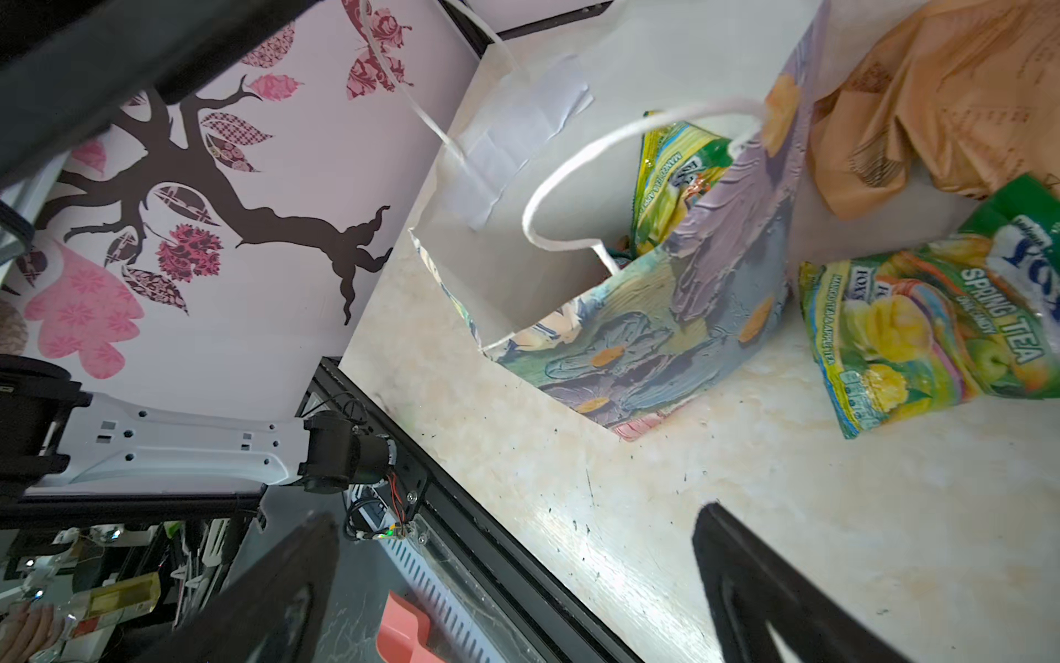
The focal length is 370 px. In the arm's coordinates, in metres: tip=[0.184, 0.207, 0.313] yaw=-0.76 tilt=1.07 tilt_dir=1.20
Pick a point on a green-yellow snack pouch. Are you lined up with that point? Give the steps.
Green-yellow snack pouch: pixel (933, 323)
Spot straight below the gripper: (712, 519)
Error right in the picture ≈ 0.168 m
Error up in the picture ≈ 0.107 m
Picture right, in the arm's axes = (cos(yaw), sin(yaw)) = (cos(-0.76), sin(-0.76)) = (0.725, -0.689)
Picture up, in the arm's axes = (-sin(yaw), cos(yaw)) = (0.689, 0.725)
Move = error right * picture right + error up * picture up = 0.168 * (0.725, -0.689) + 0.107 * (0.689, 0.725) = (0.196, -0.038) m
New position = tip + move = (0.184, 0.207) + (0.196, -0.038) = (0.380, 0.169) m
Distance to move = sqrt(0.196^2 + (-0.038)^2) = 0.200 m
Lined up (within 0.02 m)? 0.200 >= 0.02, so no
